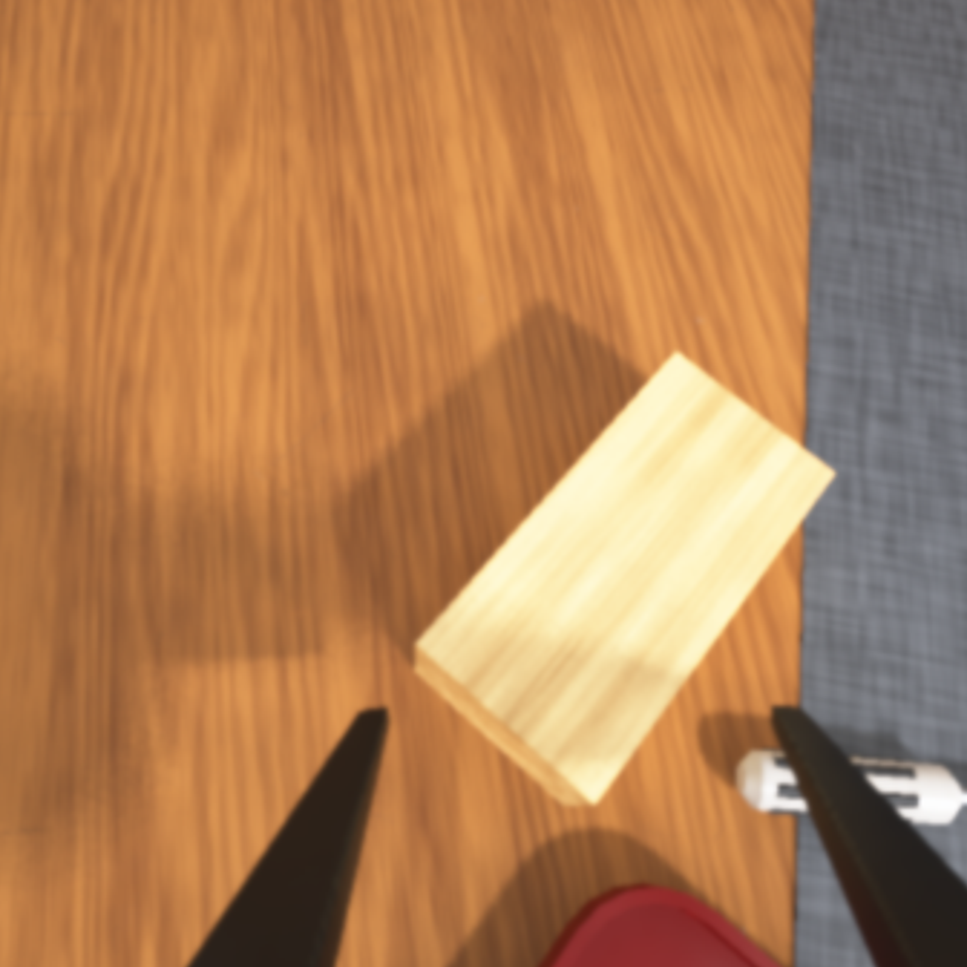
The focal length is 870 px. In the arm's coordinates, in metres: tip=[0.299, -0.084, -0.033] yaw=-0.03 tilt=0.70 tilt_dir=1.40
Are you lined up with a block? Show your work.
Block: at (620, 582)
Where the gripper would land if it went straight down: (559, 726)
Error right in the picture ≈ 0.006 m
Error up in the picture ≈ 0.022 m
Picture right, in the arm's axes = (cos(yaw), sin(yaw)) = (cos(-0.03), sin(-0.03)) = (1.000, -0.030)
Picture up, in the arm's axes = (-sin(yaw), cos(yaw)) = (0.030, 1.000)
Move = error right * picture right + error up * picture up = 0.006 * (1.000, -0.030) + 0.022 * (0.030, 1.000) = (0.007, 0.022) m
Target = tip + move = (0.299, -0.084) + (0.007, 0.022) = (0.306, -0.062) m
Distance to move = sqrt(0.007^2 + 0.022^2) = 0.023 m
Lined up (within 0.02 m)? 0.023 >= 0.02, so no
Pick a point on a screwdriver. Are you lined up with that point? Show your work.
Screwdriver: at (942, 795)
Where the gripper would land if it went straight down: (559, 726)
Error right in the picture ≈ 0.070 m
Error up in the picture ≈ -0.013 m
Picture right, in the arm's axes = (cos(yaw), sin(yaw)) = (cos(-0.03), sin(-0.03)) = (1.000, -0.030)
Picture up, in the arm's axes = (-sin(yaw), cos(yaw)) = (0.030, 1.000)
Move = error right * picture right + error up * picture up = 0.070 * (1.000, -0.030) + (-0.013) * (0.030, 1.000) = (0.070, -0.015) m
Target = tip + move = (0.299, -0.084) + (0.070, -0.015) = (0.369, -0.099) m
Distance to move = sqrt(0.070^2 + (-0.015)^2) = 0.072 m
Lined up (within 0.02 m)? 0.072 >= 0.02, so no
